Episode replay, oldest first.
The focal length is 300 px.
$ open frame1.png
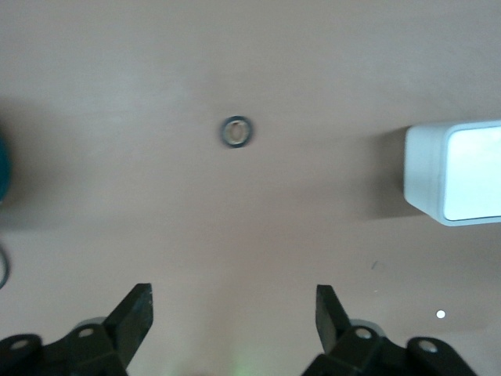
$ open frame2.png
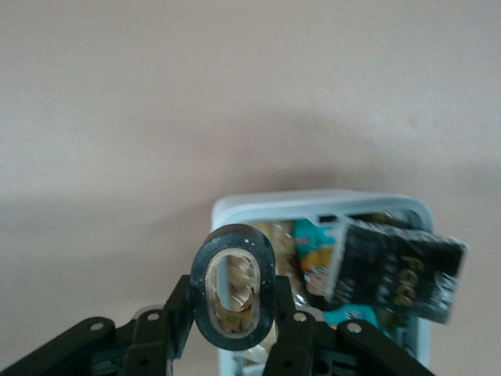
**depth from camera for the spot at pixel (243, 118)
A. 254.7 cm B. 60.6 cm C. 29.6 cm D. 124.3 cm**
C

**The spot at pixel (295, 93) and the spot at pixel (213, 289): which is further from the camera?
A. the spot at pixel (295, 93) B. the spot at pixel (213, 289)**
A

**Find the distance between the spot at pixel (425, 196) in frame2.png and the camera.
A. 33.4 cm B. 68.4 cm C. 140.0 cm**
A

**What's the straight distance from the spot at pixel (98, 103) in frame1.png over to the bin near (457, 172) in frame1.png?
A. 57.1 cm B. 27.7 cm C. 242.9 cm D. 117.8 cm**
A

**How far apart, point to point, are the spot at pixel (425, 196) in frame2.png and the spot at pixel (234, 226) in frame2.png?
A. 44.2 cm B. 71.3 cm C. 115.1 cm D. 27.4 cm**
D

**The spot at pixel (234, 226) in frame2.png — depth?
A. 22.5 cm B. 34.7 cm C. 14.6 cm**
C

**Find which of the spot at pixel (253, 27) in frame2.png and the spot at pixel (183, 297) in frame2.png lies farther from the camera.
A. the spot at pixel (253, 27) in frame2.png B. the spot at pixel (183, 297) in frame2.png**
A

